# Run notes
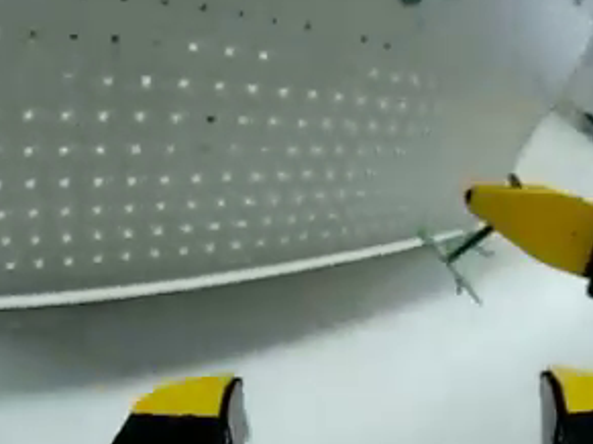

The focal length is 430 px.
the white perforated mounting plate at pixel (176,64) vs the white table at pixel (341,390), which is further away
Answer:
white table
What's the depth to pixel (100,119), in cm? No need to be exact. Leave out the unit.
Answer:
26
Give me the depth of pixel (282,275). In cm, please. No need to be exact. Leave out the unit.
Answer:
46
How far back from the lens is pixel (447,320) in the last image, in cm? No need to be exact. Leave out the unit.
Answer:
47
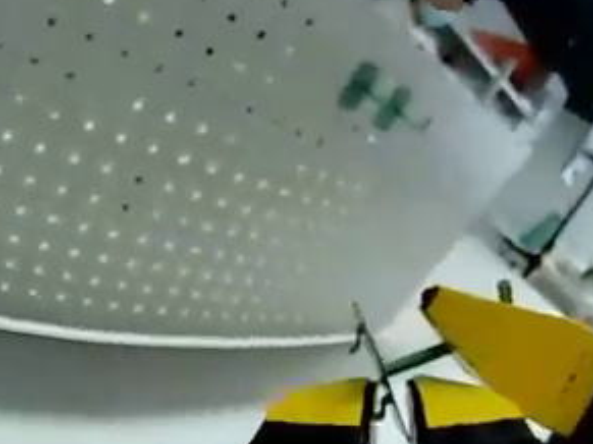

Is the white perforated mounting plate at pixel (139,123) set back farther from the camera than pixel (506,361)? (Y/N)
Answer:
Y.
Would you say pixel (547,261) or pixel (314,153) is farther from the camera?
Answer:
pixel (547,261)
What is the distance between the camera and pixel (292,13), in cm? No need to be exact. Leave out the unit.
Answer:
27
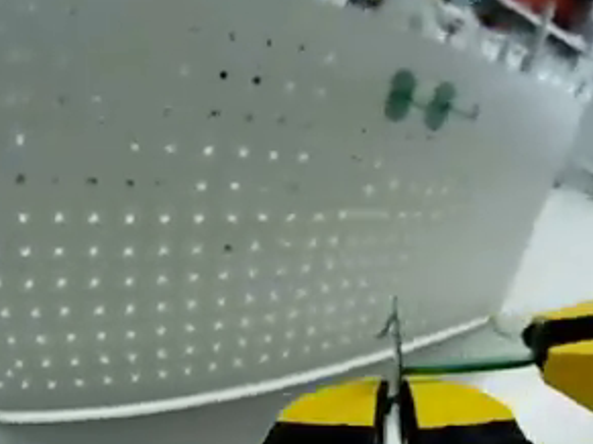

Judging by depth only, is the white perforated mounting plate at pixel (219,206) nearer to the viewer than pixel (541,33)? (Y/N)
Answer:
Y.
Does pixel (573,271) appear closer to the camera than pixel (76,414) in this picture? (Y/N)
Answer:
N.
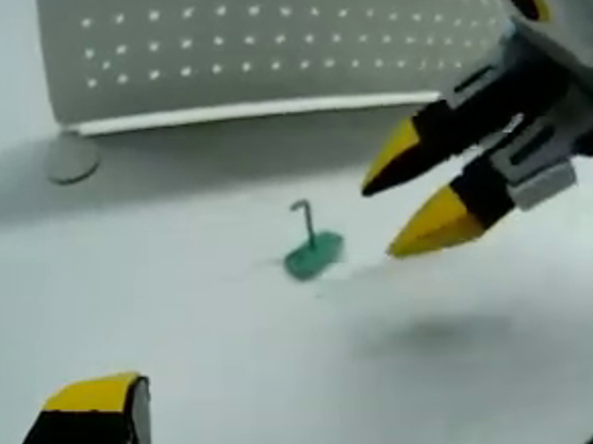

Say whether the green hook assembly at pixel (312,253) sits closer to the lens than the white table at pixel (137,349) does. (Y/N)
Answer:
N.
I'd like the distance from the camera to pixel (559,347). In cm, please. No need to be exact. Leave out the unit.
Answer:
26
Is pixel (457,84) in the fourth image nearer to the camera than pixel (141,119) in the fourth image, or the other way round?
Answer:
pixel (457,84) in the fourth image
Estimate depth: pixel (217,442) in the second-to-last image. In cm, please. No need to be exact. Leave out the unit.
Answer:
36
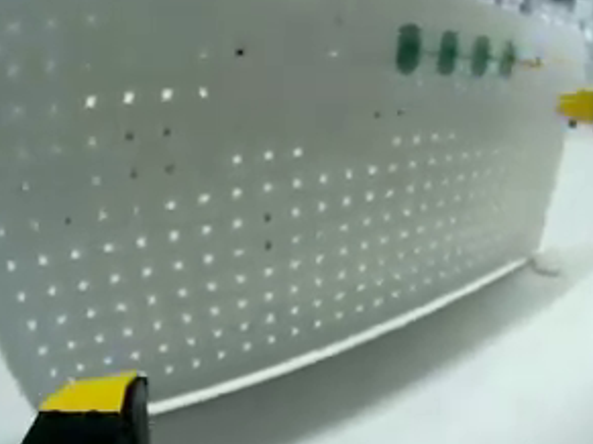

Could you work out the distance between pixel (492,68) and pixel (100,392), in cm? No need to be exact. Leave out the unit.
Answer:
45
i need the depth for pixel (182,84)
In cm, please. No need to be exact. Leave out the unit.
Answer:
27
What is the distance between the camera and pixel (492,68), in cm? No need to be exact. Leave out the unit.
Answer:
41
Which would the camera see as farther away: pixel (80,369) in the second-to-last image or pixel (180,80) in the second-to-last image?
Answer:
pixel (180,80) in the second-to-last image
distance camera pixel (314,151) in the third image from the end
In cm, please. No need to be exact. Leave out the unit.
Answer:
33
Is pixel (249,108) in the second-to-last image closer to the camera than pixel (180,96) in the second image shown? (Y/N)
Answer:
N.
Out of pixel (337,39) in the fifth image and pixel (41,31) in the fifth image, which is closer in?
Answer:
pixel (41,31) in the fifth image
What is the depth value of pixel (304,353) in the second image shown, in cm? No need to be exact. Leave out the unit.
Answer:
55
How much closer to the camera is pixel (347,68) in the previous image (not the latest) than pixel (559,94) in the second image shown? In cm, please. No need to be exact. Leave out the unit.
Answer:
423
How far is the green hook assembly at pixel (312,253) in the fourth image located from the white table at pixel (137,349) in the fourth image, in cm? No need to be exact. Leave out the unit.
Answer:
13
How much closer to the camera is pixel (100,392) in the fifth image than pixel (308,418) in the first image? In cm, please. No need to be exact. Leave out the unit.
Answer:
24
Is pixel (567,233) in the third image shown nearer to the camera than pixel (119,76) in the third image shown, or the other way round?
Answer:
pixel (119,76) in the third image shown
